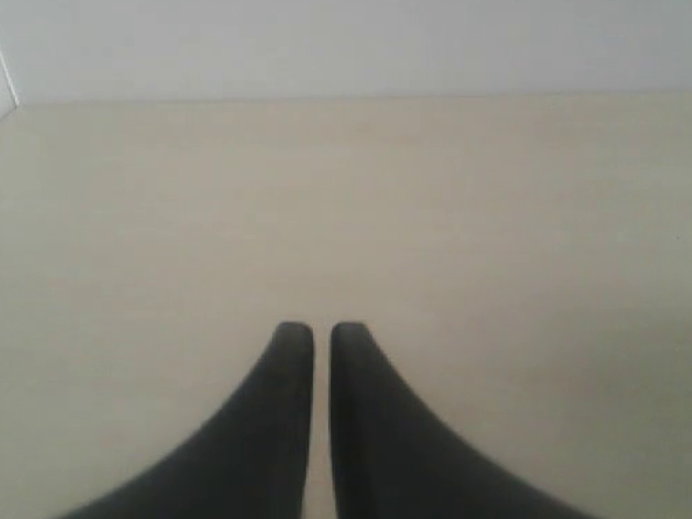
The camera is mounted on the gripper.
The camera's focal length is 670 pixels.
Tell me the distance between the camera and the point at (374,8). (Unit: centimeters) 63.7 centimetres, roughly.
Tell me the distance between the camera and the point at (493,17). (Unit: centimeters) 63.2 centimetres, roughly.
Tell me the distance between the camera and the point at (63,224). (Unit: centimeters) 53.3 centimetres, roughly.
Tell me the distance between the camera and the point at (337,50). (Unit: centimeters) 66.6 centimetres, roughly.
Tell me the distance between the camera and the point at (374,17). (Unit: centimeters) 64.2 centimetres, roughly.
Tell me the distance between the camera and the point at (262,202). (Unit: centimeters) 54.0 centimetres, roughly.
In the actual world, the point at (374,17) is how far from the point at (374,8)? (Unit: centimeters) 0.8 centimetres or so.
